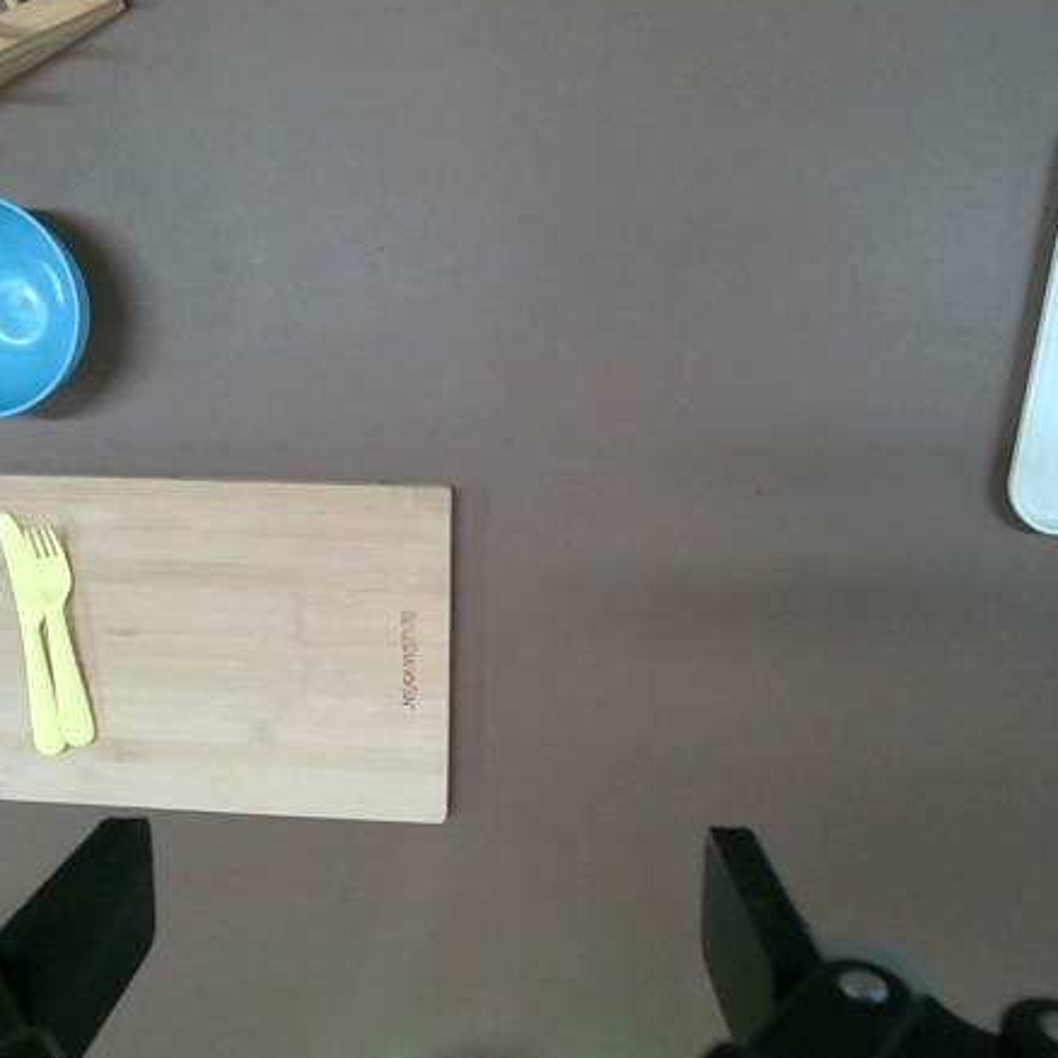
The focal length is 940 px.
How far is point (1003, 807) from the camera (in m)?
0.649
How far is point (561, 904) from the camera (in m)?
0.680
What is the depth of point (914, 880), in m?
0.663
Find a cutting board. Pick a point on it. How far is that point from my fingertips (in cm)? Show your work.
Where the fingertips would meet: at (429, 878), depth ≈ 16.4 cm
Cutting board: at (257, 621), depth ≈ 63.7 cm
Forward = object depth - fingertip depth = 63.7 - 16.4 = 47.3 cm
Right of the fingertips ≈ -14.7 cm
Down from the fingertips ≈ 0.4 cm
Total distance = sqrt(forward^2 + right^2 + down^2) = sqrt(47.3^2 + (-14.7)^2 + 0.4^2) = 49.5 cm
